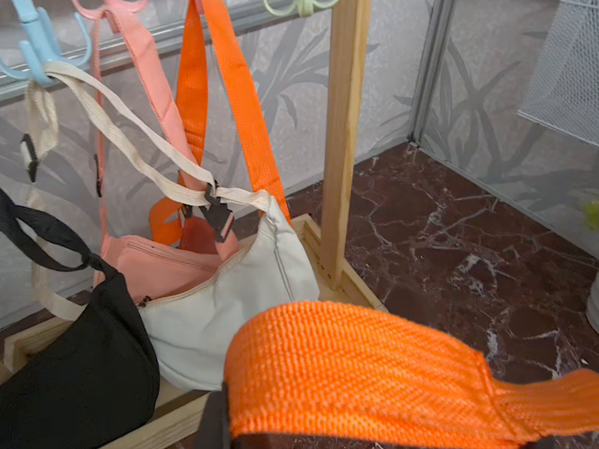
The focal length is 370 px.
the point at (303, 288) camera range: 46.4 cm.
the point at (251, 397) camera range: 8.6 cm.
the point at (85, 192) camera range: 60.4 cm.
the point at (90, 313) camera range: 42.8 cm.
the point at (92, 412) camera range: 44.7 cm.
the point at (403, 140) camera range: 105.4 cm.
